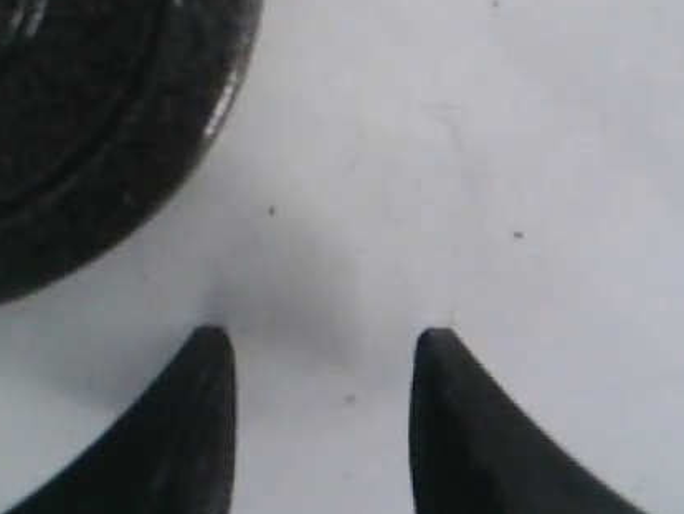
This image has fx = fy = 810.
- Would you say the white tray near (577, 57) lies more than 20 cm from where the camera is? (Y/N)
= N.
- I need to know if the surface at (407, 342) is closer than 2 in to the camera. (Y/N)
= N.
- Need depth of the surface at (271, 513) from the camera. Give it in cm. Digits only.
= 13.6
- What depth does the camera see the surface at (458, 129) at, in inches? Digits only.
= 4.6
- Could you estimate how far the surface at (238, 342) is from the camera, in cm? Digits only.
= 12.3
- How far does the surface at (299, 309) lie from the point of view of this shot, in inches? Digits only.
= 4.8
